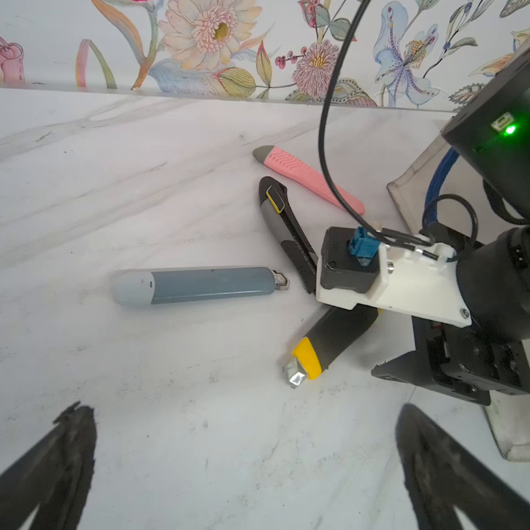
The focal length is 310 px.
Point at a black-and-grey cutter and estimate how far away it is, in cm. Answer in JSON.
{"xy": [283, 225], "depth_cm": 32.9}
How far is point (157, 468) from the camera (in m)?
0.211
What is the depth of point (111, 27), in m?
0.383
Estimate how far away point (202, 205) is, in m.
0.341
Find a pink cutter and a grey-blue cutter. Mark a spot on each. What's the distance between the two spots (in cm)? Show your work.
Pink cutter: at (307, 178), depth ≈ 38.9 cm
Grey-blue cutter: at (207, 285), depth ≈ 27.6 cm
Difference across the image ≈ 16.1 cm
Depth difference = 38.9 - 27.6 = 11.3 cm
Distance = sqrt(difference across the image^2 + depth difference^2) = sqrt(16.1^2 + 11.3^2) = 19.7 cm
